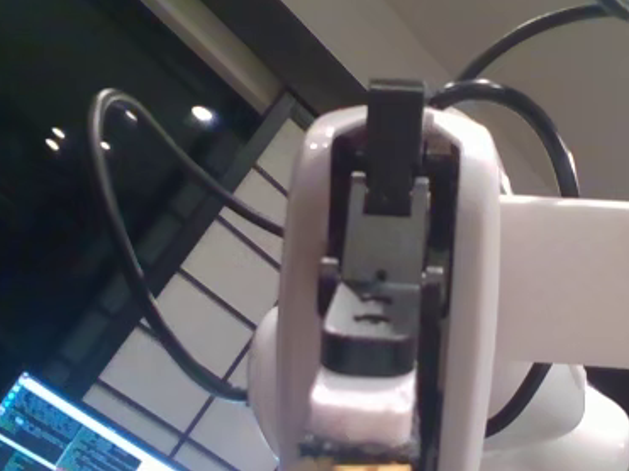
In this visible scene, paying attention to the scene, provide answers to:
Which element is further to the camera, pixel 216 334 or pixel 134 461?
pixel 216 334

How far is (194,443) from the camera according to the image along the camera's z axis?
122.69 inches

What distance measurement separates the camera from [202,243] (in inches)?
133.10

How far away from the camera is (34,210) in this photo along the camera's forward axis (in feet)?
10.630

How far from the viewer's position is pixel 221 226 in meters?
3.416

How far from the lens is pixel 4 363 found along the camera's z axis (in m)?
3.122

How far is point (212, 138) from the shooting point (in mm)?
3468

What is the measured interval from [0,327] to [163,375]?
487mm

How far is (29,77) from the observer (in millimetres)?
3271

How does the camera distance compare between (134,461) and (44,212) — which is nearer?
(134,461)

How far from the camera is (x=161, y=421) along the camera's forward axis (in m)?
3.137

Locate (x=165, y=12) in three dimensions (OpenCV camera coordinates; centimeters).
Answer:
(-45.1, -67.7, 327.6)

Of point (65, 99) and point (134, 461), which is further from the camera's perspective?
point (65, 99)

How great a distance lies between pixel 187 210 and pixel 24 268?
1.763ft

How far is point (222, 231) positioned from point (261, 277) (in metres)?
0.196

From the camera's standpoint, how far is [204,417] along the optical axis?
3.143 meters

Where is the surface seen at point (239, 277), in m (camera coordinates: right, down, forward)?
(-0.244, 0.136, 3.411)

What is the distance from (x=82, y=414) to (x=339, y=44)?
1.282 metres

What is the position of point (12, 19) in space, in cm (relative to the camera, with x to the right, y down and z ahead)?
(-89.6, -64.1, 325.3)

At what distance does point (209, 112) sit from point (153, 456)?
128.7 centimetres

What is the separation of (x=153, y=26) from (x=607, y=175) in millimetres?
1505
